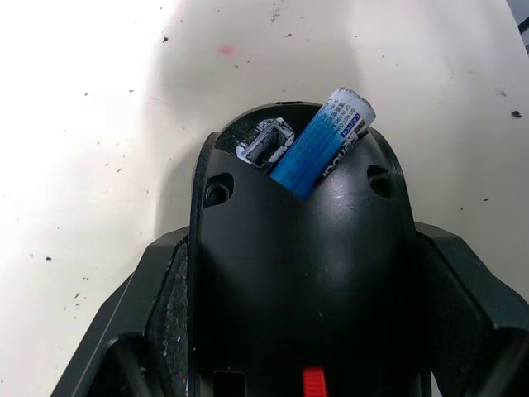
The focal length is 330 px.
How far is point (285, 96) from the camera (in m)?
0.13
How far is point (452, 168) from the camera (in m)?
0.11
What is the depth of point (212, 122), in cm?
12.3
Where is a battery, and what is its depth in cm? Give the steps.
Position in the image: (339, 124)
Edge pixels: (305, 128), (341, 156)
Apparent size = sqrt((341 - 305)^2 + (156 - 128)^2) = 46 px
Physical size: about 1.2 cm
Depth = focal length * physical size / apparent size = 330 * 1.2 / 46 = 8.6 cm
